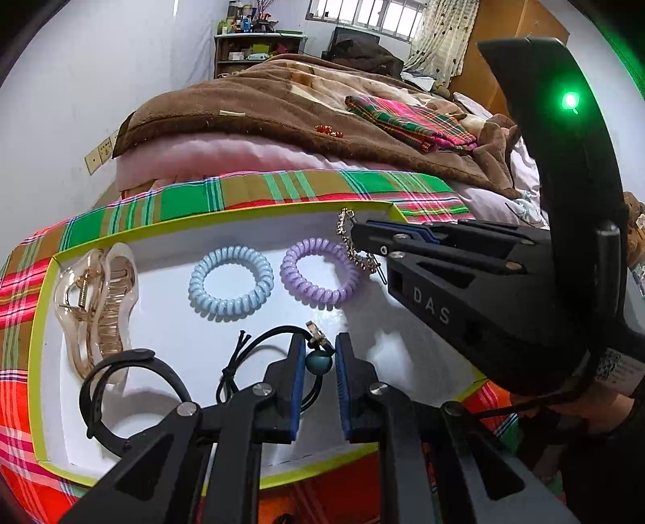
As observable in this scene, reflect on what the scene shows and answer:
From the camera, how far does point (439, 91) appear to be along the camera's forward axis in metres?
1.58

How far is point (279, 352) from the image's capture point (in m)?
0.14

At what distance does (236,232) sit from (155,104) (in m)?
0.37

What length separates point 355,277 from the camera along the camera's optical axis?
17.1 cm

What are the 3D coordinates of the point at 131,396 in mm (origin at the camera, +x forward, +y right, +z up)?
(101, -109, -69)

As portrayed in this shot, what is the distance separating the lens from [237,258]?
0.541ft

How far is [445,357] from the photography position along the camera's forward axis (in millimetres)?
151

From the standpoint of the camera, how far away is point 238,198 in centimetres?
20.1

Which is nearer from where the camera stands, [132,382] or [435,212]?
[132,382]

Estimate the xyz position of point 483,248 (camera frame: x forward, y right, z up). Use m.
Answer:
(0.118, 0.094, 0.016)

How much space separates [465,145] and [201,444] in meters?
0.87

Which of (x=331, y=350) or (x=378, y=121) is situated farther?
(x=378, y=121)

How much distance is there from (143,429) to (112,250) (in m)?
0.11

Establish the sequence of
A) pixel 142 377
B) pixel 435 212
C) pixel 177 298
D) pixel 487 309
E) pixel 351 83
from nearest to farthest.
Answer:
pixel 487 309 < pixel 142 377 < pixel 177 298 < pixel 435 212 < pixel 351 83

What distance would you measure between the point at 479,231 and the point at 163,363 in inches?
7.02

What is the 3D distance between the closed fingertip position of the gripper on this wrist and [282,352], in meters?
0.02

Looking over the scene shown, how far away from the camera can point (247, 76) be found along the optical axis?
447 millimetres

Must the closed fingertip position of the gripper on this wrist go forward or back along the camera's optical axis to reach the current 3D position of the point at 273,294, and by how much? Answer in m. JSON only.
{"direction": "forward", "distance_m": 0.028}

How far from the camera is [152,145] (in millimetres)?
274

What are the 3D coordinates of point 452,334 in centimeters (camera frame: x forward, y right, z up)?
(7.1, 4.3, -1.8)

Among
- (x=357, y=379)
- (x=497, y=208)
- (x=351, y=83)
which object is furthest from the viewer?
(x=351, y=83)

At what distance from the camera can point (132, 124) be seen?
0.26m

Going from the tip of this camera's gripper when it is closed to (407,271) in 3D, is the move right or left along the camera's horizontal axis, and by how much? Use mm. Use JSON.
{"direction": "right", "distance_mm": 34}

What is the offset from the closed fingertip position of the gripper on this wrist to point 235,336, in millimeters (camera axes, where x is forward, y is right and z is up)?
(7, -49, 0)

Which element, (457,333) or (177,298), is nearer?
(457,333)

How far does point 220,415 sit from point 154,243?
128 mm

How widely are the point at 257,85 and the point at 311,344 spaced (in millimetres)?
543
